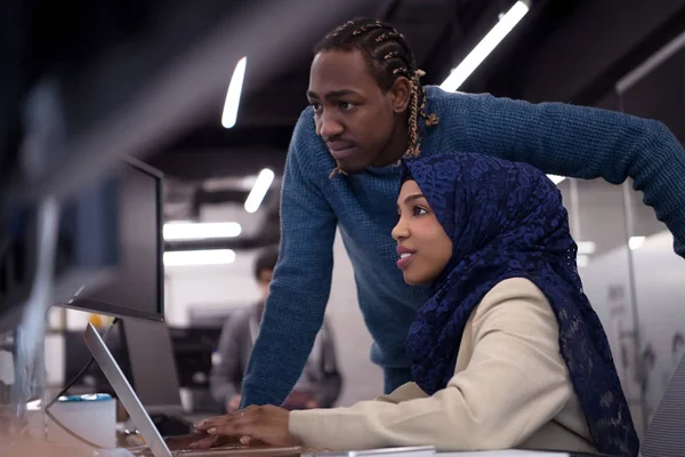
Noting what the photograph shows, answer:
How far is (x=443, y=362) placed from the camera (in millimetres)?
1203

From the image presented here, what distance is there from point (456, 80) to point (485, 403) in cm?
464

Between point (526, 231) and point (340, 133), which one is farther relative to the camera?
point (340, 133)

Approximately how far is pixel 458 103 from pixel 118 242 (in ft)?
4.25

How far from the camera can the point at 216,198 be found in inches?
398

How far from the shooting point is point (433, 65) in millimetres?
6949

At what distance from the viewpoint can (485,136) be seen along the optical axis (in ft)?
5.04

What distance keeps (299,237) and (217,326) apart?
852cm

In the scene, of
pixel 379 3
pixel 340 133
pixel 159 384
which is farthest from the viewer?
pixel 379 3

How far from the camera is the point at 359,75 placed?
1592 mm

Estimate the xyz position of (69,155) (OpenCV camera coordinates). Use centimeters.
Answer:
(-9, -2, 29)

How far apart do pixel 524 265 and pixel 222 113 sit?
7.02 m

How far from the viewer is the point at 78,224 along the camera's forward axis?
13.5 inches

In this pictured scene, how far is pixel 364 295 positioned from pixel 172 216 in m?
8.68

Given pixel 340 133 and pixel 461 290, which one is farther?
pixel 340 133

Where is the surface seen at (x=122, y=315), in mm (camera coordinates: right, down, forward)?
(-405, 161, 1716)

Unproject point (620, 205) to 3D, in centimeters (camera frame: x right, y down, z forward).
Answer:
(166, -14, 556)

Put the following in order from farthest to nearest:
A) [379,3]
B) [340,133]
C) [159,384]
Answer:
[379,3] → [159,384] → [340,133]

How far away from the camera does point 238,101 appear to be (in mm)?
7246

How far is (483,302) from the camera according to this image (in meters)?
1.08

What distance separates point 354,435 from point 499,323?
201mm

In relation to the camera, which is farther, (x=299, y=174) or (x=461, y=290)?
(x=299, y=174)

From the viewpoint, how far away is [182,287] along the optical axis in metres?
10.4
